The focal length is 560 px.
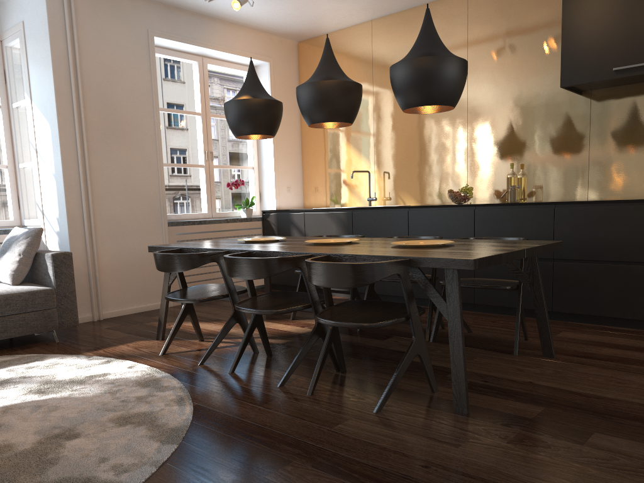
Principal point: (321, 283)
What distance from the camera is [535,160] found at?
481 centimetres

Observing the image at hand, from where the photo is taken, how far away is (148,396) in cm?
277

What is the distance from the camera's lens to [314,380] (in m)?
2.77

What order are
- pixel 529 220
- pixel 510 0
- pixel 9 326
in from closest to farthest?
1. pixel 9 326
2. pixel 529 220
3. pixel 510 0

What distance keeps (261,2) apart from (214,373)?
3676mm

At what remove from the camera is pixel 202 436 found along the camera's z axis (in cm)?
228

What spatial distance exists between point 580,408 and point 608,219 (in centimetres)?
191

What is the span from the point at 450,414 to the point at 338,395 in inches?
22.2

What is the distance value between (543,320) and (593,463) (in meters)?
1.37

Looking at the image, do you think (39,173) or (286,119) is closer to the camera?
(39,173)

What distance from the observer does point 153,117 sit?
16.7 feet

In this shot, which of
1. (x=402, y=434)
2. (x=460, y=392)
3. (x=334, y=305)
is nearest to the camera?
(x=402, y=434)

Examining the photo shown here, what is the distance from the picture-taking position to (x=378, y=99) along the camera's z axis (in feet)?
19.0

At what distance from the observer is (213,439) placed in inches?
88.6

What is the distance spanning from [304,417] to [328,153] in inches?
173

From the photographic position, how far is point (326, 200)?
6434 mm

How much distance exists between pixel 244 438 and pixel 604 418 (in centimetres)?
150

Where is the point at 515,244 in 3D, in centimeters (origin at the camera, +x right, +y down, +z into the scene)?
(103, -20, 295)

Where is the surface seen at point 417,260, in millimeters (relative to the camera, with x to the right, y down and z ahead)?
(430, -104, 2494)

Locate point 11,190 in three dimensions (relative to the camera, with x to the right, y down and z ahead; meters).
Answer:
(-2.86, -0.85, 5.12)

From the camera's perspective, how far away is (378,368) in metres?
3.13

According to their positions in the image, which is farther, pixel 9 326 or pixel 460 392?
pixel 9 326

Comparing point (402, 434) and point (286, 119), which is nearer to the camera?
point (402, 434)
